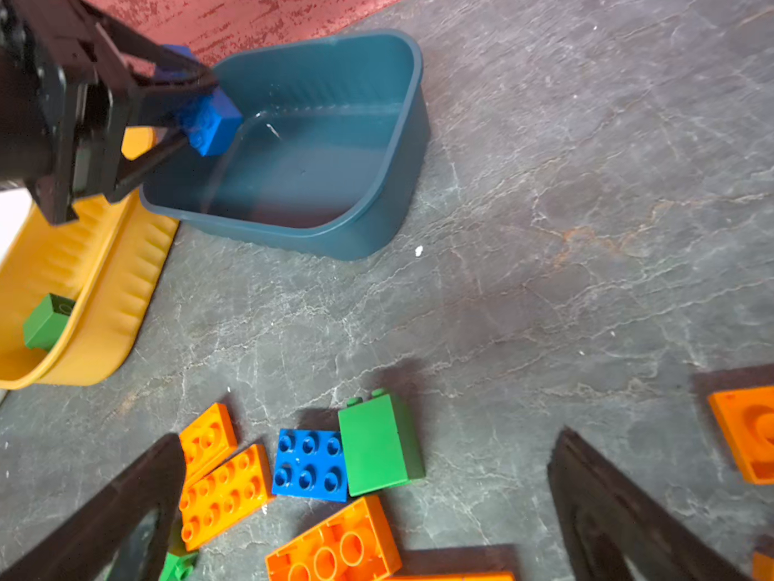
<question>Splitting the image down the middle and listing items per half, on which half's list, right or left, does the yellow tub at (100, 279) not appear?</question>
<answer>Right</answer>
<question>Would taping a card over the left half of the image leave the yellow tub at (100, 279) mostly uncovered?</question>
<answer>No</answer>
